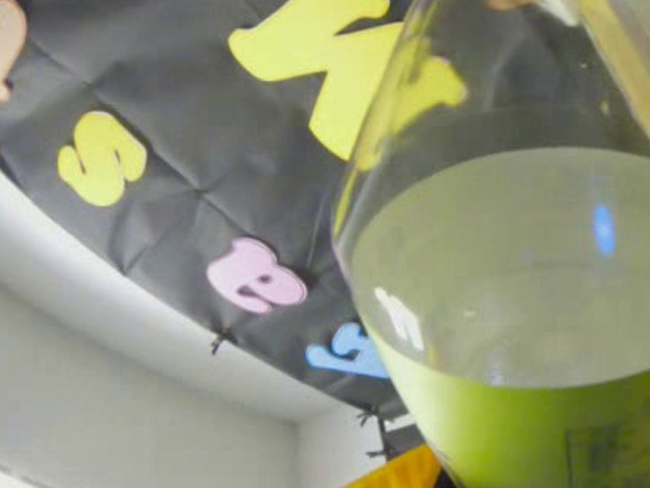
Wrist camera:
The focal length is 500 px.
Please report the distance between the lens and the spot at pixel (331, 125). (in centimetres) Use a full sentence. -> Looking through the camera, the spot at pixel (331, 125) is about 87.1 cm away.
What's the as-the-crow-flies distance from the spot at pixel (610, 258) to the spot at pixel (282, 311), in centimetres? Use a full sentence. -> Measured point to point, the spot at pixel (610, 258) and the spot at pixel (282, 311) are 127.2 cm apart.
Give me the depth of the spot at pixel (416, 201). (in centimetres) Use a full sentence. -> Along the camera's viewing axis, the spot at pixel (416, 201) is 6.3 cm out.
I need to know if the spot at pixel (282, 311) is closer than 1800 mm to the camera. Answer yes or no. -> yes
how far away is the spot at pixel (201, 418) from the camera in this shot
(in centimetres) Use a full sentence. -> The spot at pixel (201, 418) lies at roughly 212.1 cm from the camera.
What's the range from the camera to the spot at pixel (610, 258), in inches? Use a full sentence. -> The spot at pixel (610, 258) is at a depth of 2.1 in.
